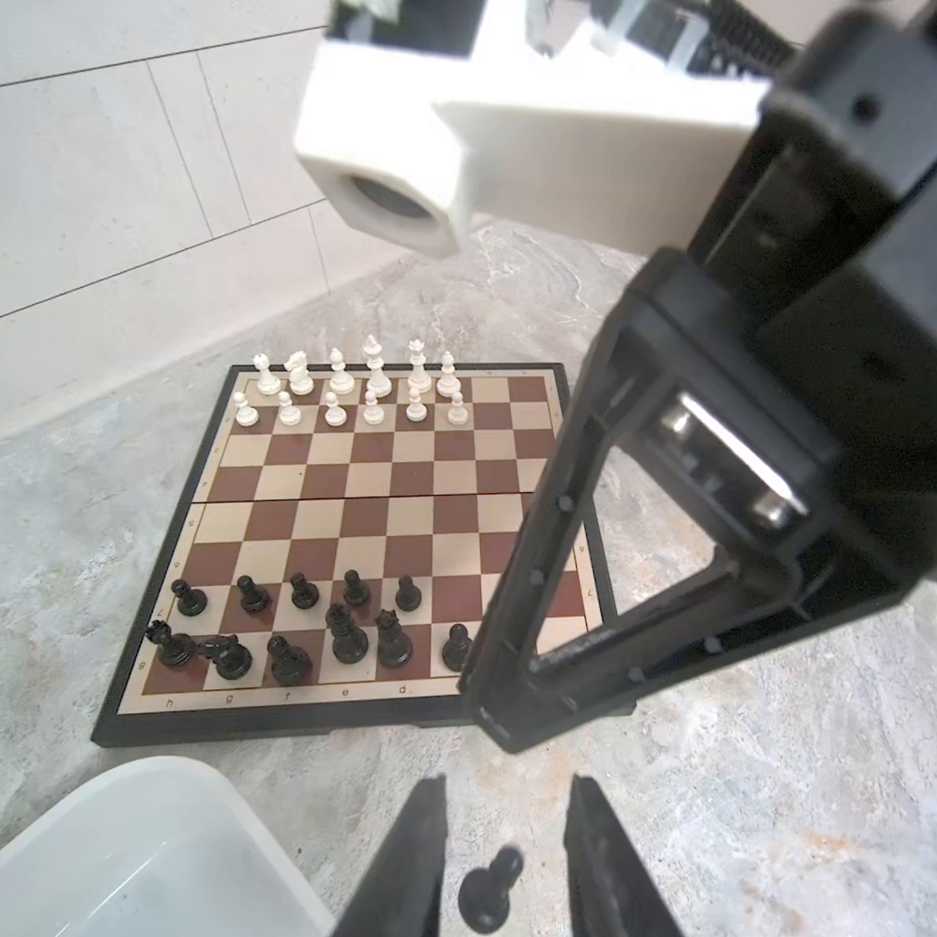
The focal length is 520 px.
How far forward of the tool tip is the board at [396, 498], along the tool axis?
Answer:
27.5 cm ahead.
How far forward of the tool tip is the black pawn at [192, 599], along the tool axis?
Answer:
19.9 cm ahead.
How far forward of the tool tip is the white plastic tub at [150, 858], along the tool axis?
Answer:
9.8 cm ahead.
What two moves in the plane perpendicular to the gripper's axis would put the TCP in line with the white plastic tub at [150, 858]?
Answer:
It's 17.1 cm to the left and 17.3 cm down in the gripper's frame.
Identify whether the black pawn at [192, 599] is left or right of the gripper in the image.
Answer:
Left, that's it.
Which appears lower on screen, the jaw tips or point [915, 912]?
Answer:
Point [915, 912] is lower in the image.
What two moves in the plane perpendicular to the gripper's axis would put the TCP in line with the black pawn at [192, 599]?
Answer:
In gripper coordinates, pointing the fingers straight at the black pawn at [192, 599] calls for a shift of 18.3 cm to the left and 10.3 cm down.
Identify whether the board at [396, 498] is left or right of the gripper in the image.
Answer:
left
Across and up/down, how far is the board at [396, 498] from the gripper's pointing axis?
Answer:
In the tool frame, pointing the fingers straight at the board at [396, 498] calls for a shift of 7.2 cm to the left and 7.8 cm down.
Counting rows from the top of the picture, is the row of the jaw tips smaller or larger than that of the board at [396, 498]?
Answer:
The row number is larger for the jaw tips.
